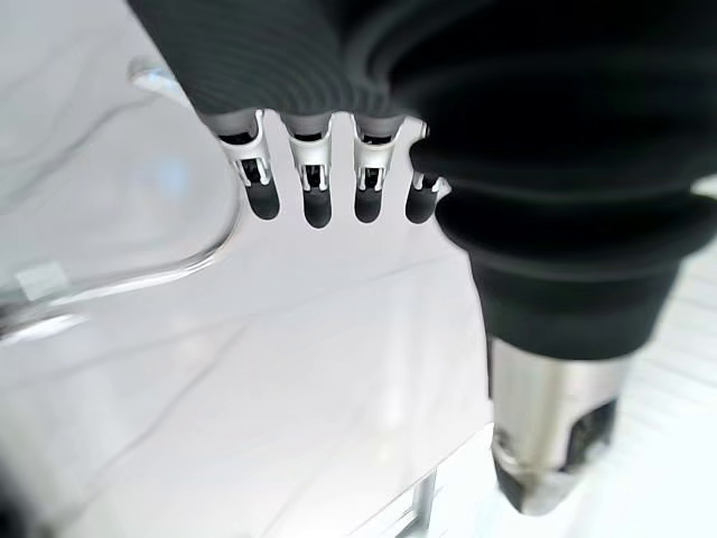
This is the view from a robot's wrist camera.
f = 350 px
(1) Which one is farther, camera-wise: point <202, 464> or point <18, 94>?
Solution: point <202, 464>
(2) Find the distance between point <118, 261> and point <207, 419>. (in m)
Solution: around 0.307 m
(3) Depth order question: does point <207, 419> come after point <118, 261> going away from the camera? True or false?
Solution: true
